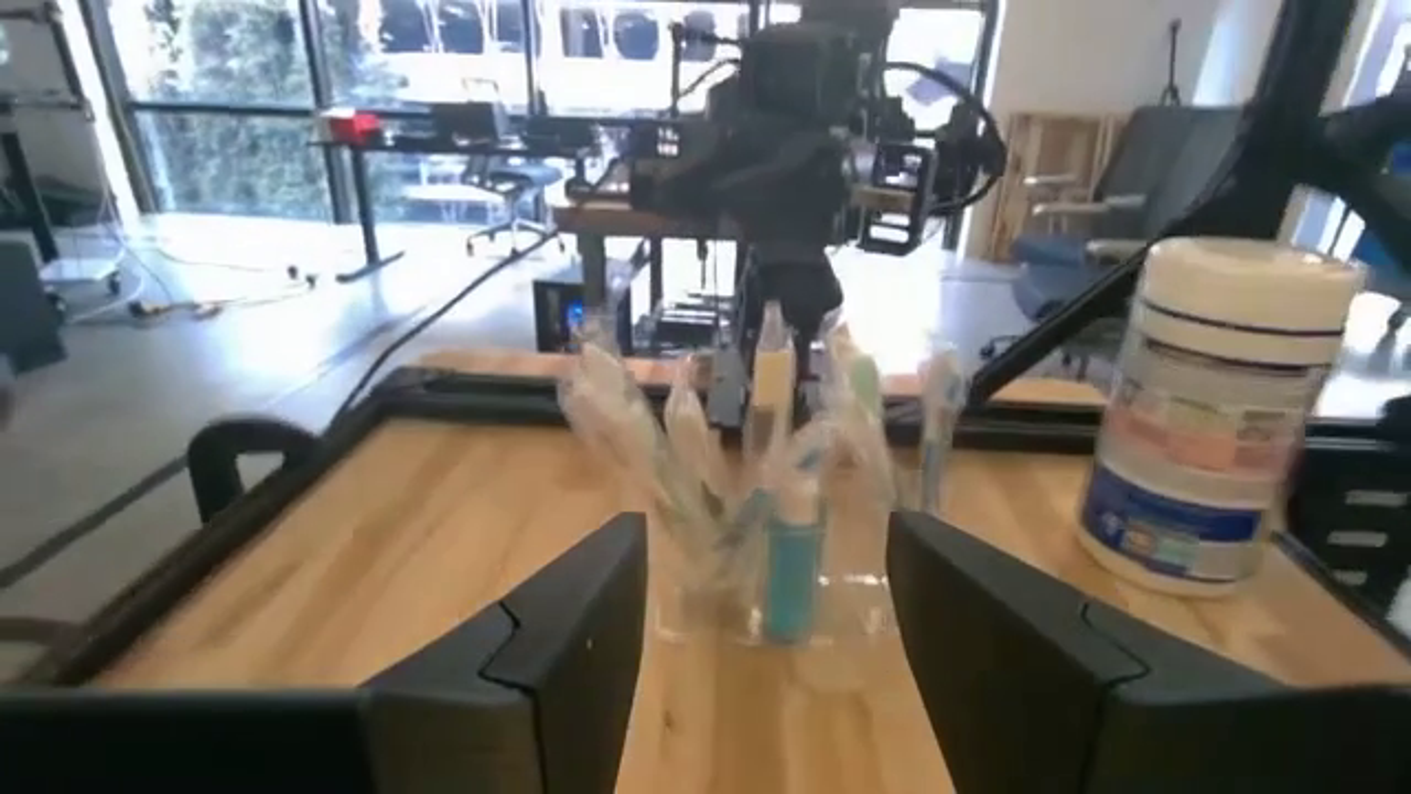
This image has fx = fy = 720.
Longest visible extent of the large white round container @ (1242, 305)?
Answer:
217 mm
